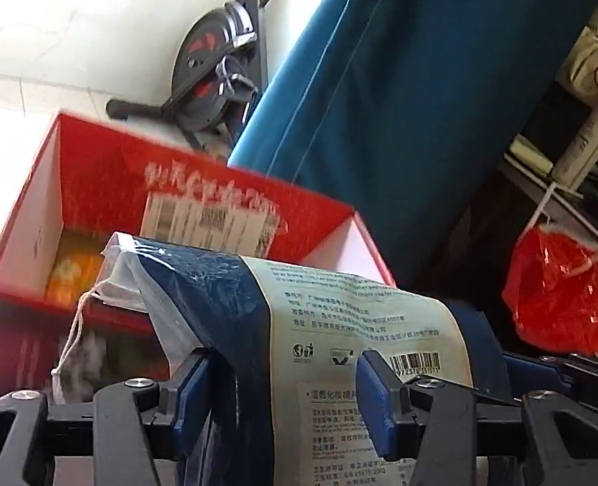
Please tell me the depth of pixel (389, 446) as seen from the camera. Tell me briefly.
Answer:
101mm from the camera.
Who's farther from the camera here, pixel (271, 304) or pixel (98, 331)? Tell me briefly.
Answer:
Pixel (98, 331), by depth.
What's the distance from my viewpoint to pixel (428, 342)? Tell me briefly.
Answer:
About 183mm from the camera.
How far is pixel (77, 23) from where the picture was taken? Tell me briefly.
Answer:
Looks like 1756mm.
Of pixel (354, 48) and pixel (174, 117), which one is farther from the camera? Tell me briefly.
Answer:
It's pixel (174, 117).
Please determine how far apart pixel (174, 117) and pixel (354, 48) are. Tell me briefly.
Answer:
roughly 1559mm
